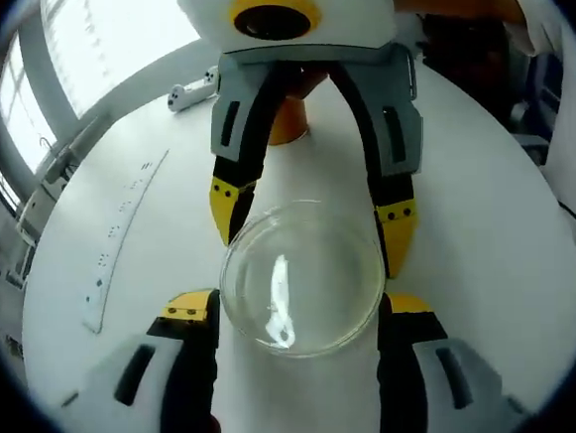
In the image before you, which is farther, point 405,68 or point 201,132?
point 201,132

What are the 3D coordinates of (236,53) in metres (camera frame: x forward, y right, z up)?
(0.074, -0.025, 0.075)

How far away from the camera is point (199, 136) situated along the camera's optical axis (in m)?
0.291

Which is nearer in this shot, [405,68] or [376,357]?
[405,68]

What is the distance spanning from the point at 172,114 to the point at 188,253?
0.411 metres

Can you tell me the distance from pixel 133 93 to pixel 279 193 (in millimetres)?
1424

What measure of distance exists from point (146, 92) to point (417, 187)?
144.9 centimetres

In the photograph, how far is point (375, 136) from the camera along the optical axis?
90 mm

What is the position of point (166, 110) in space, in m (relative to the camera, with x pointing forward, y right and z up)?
(0.448, -0.337, 0.281)

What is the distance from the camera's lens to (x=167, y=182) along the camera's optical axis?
0.239 meters

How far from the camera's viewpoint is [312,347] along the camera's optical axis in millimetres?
111

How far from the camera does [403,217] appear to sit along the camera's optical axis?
10.2cm

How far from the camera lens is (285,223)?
164mm

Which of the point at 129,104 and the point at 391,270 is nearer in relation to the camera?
the point at 391,270

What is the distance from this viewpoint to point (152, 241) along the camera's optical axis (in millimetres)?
186

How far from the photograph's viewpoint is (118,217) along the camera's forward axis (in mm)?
223

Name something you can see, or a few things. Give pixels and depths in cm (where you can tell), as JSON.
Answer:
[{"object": "white power strip", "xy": [118, 242], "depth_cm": 19.5}, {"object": "white counter", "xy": [486, 221]}, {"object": "white game controller", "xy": [193, 87]}]

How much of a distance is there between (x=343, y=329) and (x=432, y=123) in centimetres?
26.8
